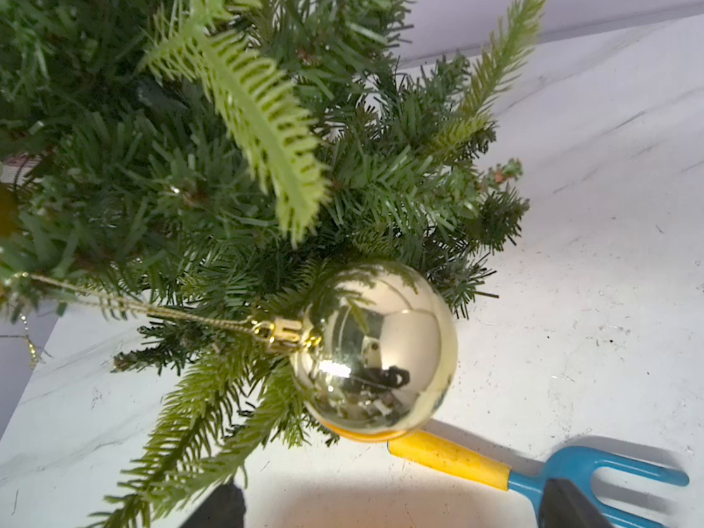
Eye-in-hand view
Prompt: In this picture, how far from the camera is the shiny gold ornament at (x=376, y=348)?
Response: 0.134 meters

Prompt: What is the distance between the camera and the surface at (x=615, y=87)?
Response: 0.409 meters

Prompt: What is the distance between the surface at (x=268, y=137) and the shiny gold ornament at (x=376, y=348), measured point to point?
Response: 0.071 meters

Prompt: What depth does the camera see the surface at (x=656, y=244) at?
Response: 0.335 meters

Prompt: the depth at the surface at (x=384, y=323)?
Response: 0.137 meters

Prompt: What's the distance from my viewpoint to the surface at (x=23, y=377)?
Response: 0.730 meters

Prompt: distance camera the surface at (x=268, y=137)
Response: 0.089 meters

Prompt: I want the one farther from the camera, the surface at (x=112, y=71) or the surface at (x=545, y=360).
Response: the surface at (x=545, y=360)

